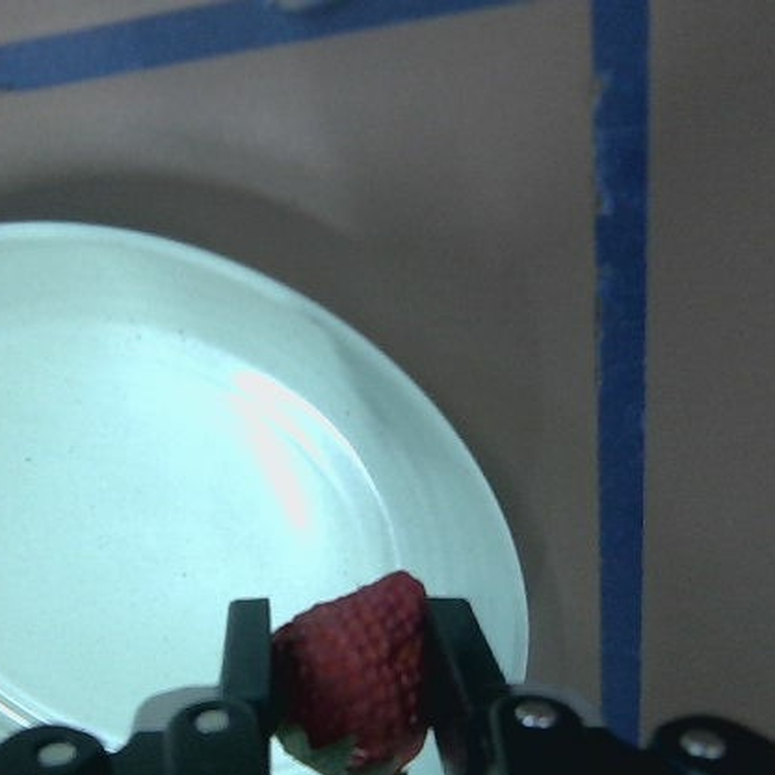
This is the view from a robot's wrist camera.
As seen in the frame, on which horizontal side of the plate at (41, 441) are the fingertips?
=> right
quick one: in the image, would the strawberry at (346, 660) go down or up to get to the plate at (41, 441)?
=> up
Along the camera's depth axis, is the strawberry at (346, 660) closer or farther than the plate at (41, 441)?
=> closer
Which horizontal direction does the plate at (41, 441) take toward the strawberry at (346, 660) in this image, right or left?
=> right
